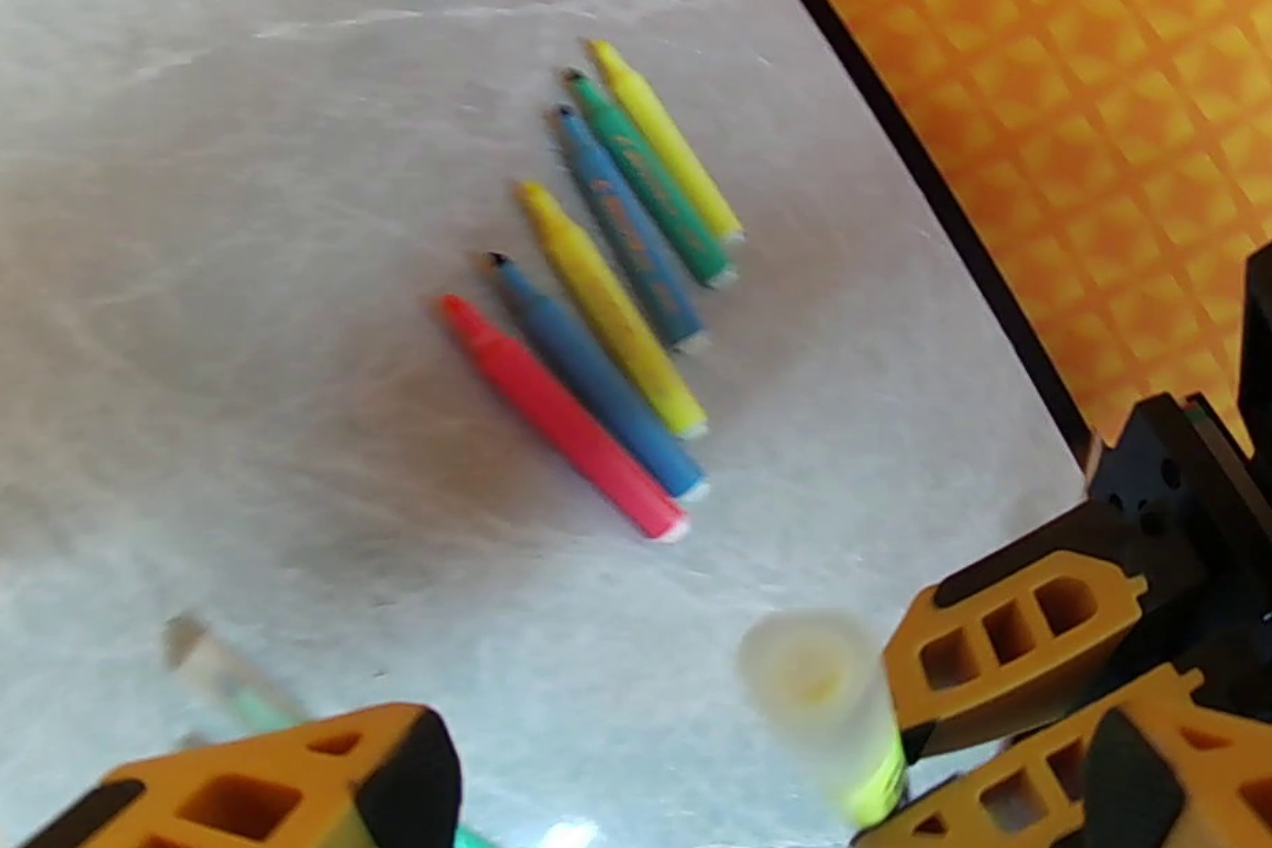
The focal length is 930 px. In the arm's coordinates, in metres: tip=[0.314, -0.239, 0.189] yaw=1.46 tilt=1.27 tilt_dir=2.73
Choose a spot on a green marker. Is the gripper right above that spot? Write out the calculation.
Green marker: pixel (646, 175)
Where the gripper would land: (233, 771)
Error right in the picture ≈ 0.117 m
Error up in the picture ≈ 0.281 m
Picture right, in the arm's axes = (cos(yaw), sin(yaw)) = (cos(1.46), sin(1.46)) = (0.111, 0.994)
Picture up, in the arm's axes = (-sin(yaw), cos(yaw)) = (-0.994, 0.111)
Move = error right · picture right + error up · picture up = 0.117 · (0.111, 0.994) + 0.281 · (-0.994, 0.111) = (-0.266, 0.147) m
New position = tip + move = (0.314, -0.239) + (-0.266, 0.147) = (0.048, -0.092) m
Length of the move = √((-0.266)² + 0.147²) = 0.304 m
Lined up (within 0.02 m)? 0.304 ≥ 0.02, so no
